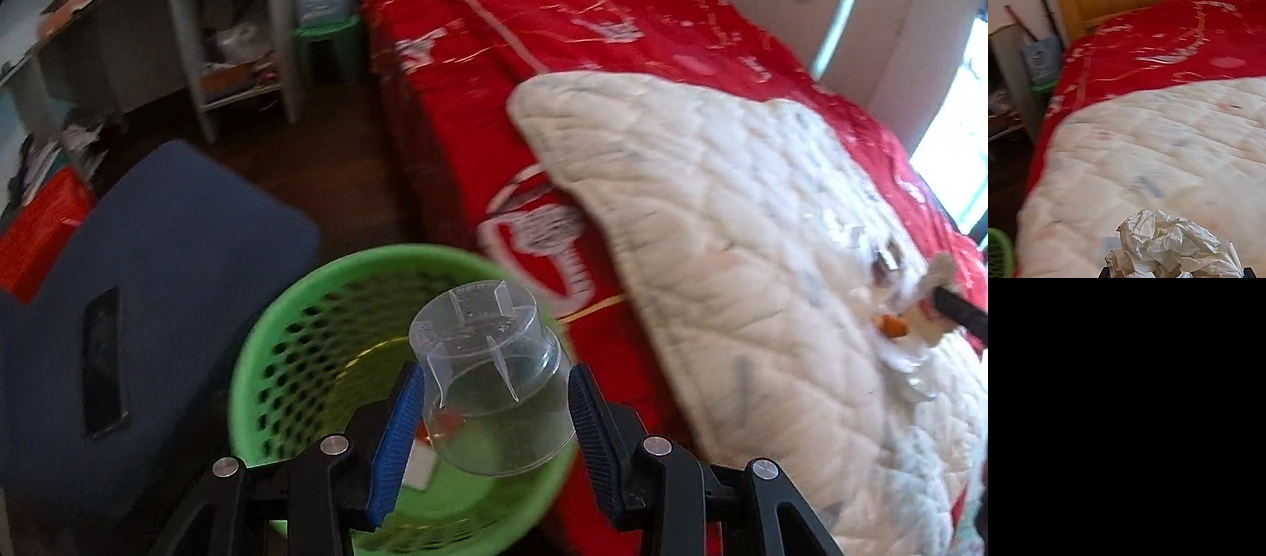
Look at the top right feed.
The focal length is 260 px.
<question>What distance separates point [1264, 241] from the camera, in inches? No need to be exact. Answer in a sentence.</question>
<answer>From where the picture was taken, point [1264, 241] is about 8 in away.</answer>
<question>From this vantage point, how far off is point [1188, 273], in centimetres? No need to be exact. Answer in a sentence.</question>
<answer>From where the picture was taken, point [1188, 273] is about 10 cm away.</answer>
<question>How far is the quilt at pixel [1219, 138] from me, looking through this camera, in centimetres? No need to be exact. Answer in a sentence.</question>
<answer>Measured from the camera, the quilt at pixel [1219, 138] is 36 cm away.</answer>
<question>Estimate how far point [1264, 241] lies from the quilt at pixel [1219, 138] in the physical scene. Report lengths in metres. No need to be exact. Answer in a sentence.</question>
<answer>The direct distance between the quilt at pixel [1219, 138] and point [1264, 241] works out to 0.18 m.</answer>
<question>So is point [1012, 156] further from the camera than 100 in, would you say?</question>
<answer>No</answer>
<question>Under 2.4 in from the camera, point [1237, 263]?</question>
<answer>No</answer>
